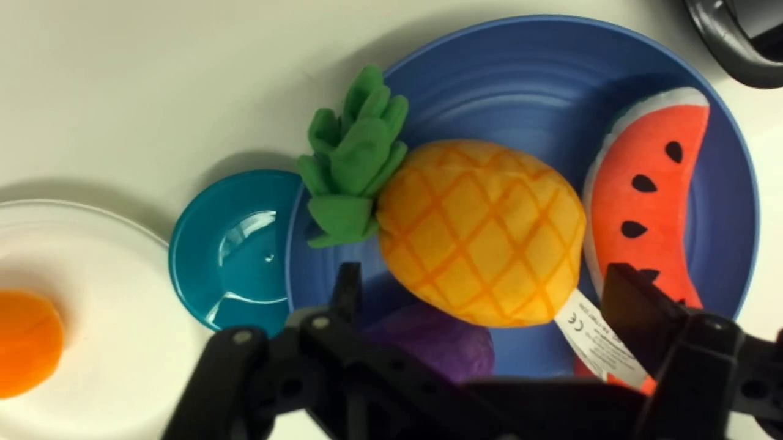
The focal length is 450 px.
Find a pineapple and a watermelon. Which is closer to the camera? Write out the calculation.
Pineapple: at (482, 233), depth ≈ 17.5 cm
Watermelon: at (648, 183), depth ≈ 20.7 cm
Compare the depths: 17.5 < 20.7
Closer to the camera: pineapple
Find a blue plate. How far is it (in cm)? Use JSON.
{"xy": [520, 79], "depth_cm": 22.3}
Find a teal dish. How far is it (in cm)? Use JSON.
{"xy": [235, 256], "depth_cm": 24.3}
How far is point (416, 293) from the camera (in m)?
0.190
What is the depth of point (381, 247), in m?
0.193
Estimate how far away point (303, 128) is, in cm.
24.0
